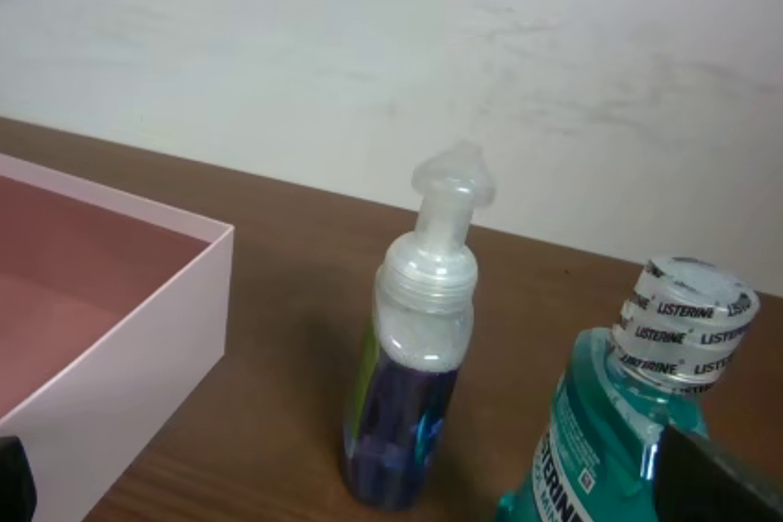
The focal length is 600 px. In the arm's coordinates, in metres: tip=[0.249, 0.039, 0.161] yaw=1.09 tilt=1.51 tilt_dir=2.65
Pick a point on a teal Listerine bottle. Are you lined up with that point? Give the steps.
Teal Listerine bottle: pixel (619, 456)
Going straight down, the gripper lands: below the image
Error right in the image ≈ 0.098 m
Error up in the image ≈ 0.063 m
Image right, in the arm's axes = (cos(yaw), sin(yaw)) = (cos(1.09), sin(1.09)) = (0.462, 0.887)
Image up, in the arm's axes = (-sin(yaw), cos(yaw)) = (-0.887, 0.462)
Move = error right * image right + error up * image up = 0.098 * (0.462, 0.887) + 0.063 * (-0.887, 0.462) = (-0.011, 0.116) m
Target = tip + move = (0.249, 0.039) + (-0.011, 0.116) = (0.238, 0.155) m
Distance to move = sqrt((-0.011)^2 + 0.116^2) = 0.117 m
Lined up (within 0.02 m)? 0.117 >= 0.02, so no
